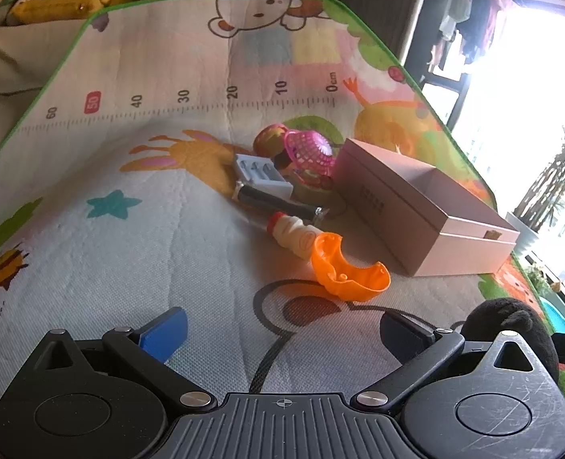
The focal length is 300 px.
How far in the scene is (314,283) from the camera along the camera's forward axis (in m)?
0.212

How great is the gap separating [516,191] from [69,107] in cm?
289.2

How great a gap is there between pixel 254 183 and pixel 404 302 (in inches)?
7.09

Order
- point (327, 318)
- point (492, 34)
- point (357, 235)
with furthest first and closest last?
1. point (492, 34)
2. point (357, 235)
3. point (327, 318)

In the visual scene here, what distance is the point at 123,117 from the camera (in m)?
0.507

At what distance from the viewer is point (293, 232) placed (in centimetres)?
22.7

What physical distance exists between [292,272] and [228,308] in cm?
6.3

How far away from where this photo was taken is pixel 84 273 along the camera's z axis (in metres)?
0.145

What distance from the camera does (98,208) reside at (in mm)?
197

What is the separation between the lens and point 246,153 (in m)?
0.402

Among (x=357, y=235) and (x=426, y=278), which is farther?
(x=357, y=235)

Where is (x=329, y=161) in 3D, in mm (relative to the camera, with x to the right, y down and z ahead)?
(61, -89, 379)

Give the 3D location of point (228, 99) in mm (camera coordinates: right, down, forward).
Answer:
(-108, -261, 557)

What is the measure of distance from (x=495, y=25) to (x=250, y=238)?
8.049ft

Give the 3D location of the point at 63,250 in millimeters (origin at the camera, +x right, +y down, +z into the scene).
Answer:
(-139, 12, 153)

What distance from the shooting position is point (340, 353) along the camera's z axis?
16.5 centimetres

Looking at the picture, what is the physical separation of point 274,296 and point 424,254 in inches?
5.73

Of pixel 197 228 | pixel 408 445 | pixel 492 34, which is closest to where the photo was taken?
pixel 408 445

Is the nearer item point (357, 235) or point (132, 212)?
point (132, 212)

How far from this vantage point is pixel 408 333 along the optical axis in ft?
0.342

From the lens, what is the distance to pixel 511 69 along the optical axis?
1.799 meters

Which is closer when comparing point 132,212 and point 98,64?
point 132,212

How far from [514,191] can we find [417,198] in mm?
2591
